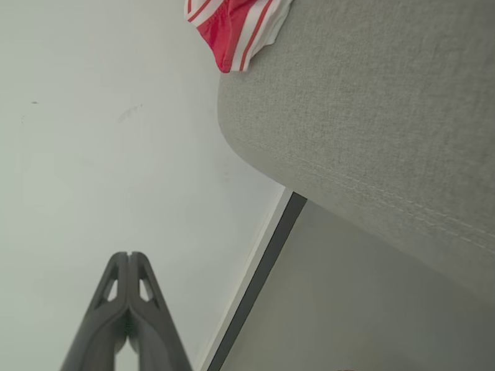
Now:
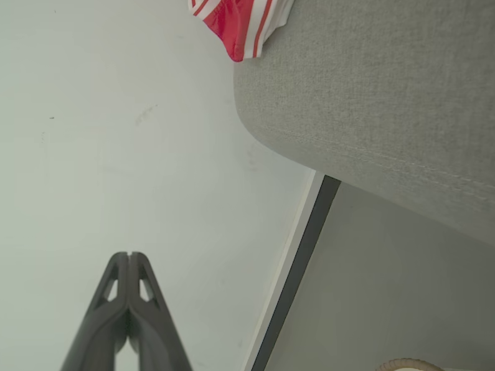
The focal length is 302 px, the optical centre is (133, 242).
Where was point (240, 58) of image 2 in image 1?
[227, 70]
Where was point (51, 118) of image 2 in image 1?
[34, 102]
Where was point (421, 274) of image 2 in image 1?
[369, 294]
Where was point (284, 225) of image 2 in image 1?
[250, 237]
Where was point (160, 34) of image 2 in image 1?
[153, 35]
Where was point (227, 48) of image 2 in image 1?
[216, 58]
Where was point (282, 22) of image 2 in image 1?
[270, 41]
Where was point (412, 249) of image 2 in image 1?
[363, 271]
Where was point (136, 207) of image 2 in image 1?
[110, 203]
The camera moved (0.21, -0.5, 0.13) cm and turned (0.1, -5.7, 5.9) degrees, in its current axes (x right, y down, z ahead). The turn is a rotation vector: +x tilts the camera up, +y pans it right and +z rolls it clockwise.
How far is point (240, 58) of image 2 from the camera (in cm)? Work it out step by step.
Match in image 1: (227, 70)
Lens distortion: small
With the camera's turn undone = (227, 70) rotated by (-0.1, 5.7, -5.9) degrees = (242, 54)
Disparity in y = 54 - 58 = -4 px, too small to triangulate
Depth ~ 29.9 cm
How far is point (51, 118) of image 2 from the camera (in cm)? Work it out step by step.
Match in image 1: (34, 102)
Lens distortion: small
With the camera's turn undone = (34, 102) rotated by (-0.1, 5.7, -5.9) degrees = (53, 116)
Disparity in x = 53 - 51 = 2 px, too small to triangulate
Depth ~ 54.5 cm
